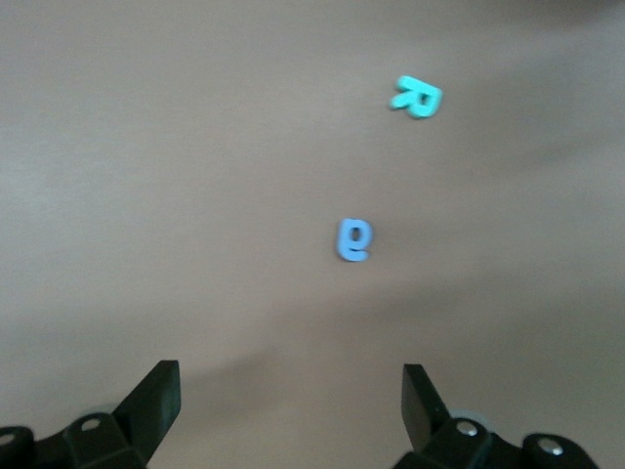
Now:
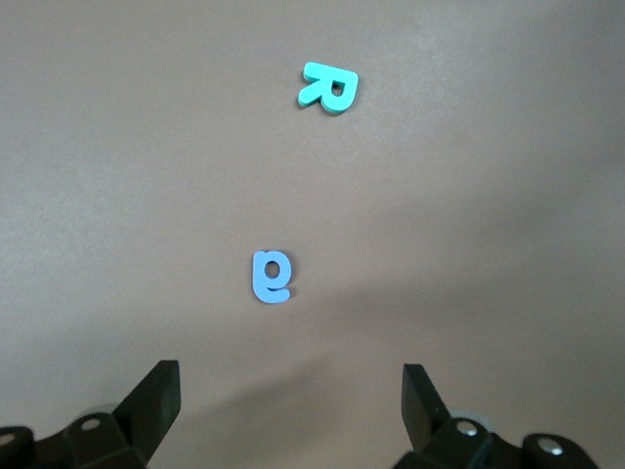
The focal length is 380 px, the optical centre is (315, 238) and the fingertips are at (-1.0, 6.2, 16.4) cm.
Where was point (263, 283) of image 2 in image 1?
[345, 244]
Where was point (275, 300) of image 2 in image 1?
[355, 258]
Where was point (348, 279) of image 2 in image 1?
[412, 249]
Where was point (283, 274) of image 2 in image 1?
[365, 238]
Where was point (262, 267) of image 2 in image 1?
[346, 231]
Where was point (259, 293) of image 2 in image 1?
[341, 252]
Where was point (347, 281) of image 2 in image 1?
[411, 250]
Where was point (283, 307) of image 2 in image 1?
[358, 265]
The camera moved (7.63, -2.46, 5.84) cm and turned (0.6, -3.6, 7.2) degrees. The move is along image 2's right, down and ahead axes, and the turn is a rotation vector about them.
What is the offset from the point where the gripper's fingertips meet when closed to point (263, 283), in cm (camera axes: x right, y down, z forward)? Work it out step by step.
Match in image 1: (345, 244)
Lens distortion: small
Without the rotation = (345, 244) rotated by (-0.6, 3.6, -7.2) degrees = (370, 243)
Shift in x = 370 − 263 = 107 px
Pixels from centre = 370 − 315 = 55 px
Depth = (focal length × move right − pixels from centre × move ahead) / shift = (380 × 7.63 − 55 × 5.84) / 107 = (2899.4 − 321.2) / 107 = 2578.2 / 107 = 24.1 cm
Right of the camera = (x − centre x) × depth / focal length = (263 − 315) × 24.1 / 380 = -3.3 cm
Down from the camera = (y − centre y) × depth / focal length = (283 − 238) × 24.1 / 380 = 2.9 cm
Offset = (right, down, depth) − fingertips = (-3.3, 2.9, 24.1) − (-1.0, 6.2, 16.4) = (-2.3, -3.3, 7.7) cm
Between the fingers? no
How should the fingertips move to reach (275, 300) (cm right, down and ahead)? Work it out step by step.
Match in image 1: (355, 258)
Lens distortion: small
Without the rotation = (355, 258) rotated by (-0.6, 3.6, -7.2) degrees = (382, 255)
Shift in x = 382 − 275 = 107 px
Pixels from centre = 382 − 315 = 67 px
Depth = (focal length × move right − pixels from centre × move ahead) / shift = (380 × 7.63 − 67 × 5.84) / 107 = (2899.4 − 391.28) / 107 = 2508.12 / 107 = 23.4 cm
Right of the camera = (x − centre x) × depth / focal length = (275 − 315) × 23.4 / 380 = -2.5 cm
Down from the camera = (y − centre y) × depth / focal length = (300 − 238) × 23.4 / 380 = 3.8 cm
Offset = (right, down, depth) − fingertips = (-2.5, 3.8, 23.4) − (-1.0, 6.2, 16.4) = (-1.5, -2.4, 7.0) cm
Between the fingers? no
